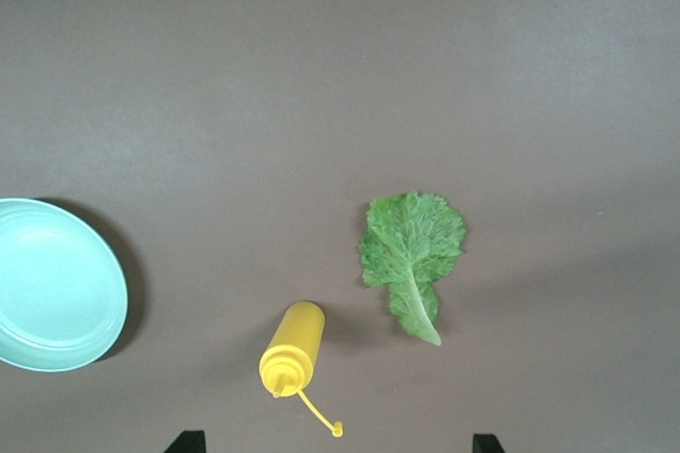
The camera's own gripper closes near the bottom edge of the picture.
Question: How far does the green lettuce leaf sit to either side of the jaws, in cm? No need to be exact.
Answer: 5 centimetres right

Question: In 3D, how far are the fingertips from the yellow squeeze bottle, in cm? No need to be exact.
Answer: around 23 centimetres

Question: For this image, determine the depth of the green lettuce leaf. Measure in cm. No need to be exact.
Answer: around 49 centimetres

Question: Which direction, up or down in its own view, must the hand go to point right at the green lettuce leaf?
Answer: up

